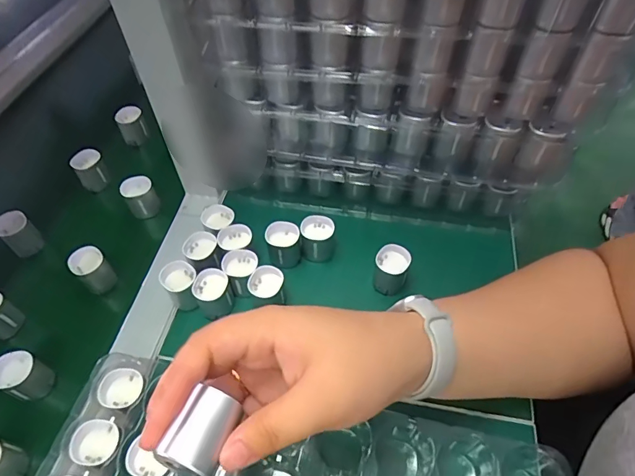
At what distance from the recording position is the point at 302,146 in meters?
0.410

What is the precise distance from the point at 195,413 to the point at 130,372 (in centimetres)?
13.7

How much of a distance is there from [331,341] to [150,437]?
9.6cm

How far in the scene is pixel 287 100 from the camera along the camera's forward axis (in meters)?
0.367

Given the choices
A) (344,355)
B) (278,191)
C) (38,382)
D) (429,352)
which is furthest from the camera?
(278,191)

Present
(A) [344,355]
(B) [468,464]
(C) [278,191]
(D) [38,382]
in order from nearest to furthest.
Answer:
(A) [344,355] < (B) [468,464] < (D) [38,382] < (C) [278,191]

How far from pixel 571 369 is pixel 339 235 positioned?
0.723 feet

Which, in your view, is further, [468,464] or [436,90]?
[436,90]

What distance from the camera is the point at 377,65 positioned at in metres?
0.339

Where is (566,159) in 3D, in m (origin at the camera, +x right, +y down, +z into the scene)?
(0.202, -0.064, 0.350)

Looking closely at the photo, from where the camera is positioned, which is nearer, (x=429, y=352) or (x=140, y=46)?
(x=429, y=352)

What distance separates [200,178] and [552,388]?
357 mm

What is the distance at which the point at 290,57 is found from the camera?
0.337m

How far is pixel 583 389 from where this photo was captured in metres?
0.311

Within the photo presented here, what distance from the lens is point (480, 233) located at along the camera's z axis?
0.438m

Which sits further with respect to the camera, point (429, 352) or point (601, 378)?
point (601, 378)

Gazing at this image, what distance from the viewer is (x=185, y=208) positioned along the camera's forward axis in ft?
1.455

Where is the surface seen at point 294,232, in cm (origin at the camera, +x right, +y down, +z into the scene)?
(-2.2, -0.5, 40.1)

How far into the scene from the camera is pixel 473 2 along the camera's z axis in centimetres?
28.3

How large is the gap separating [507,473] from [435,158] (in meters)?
0.252

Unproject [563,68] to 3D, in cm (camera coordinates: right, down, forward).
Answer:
(17.8, -12.3, 31.3)

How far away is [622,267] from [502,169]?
12.2 centimetres

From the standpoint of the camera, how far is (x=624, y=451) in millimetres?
219
